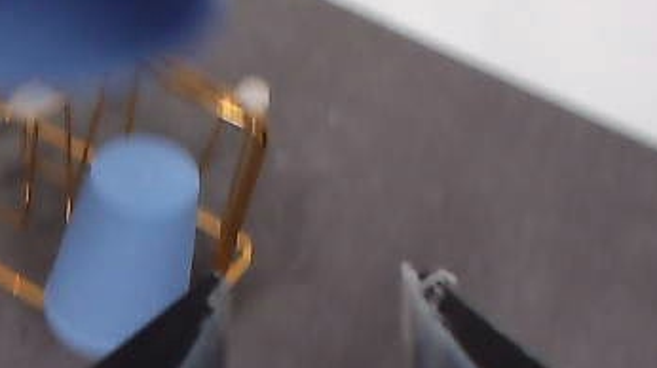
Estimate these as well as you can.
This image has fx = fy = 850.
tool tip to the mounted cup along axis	266 millimeters
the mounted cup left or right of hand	Left
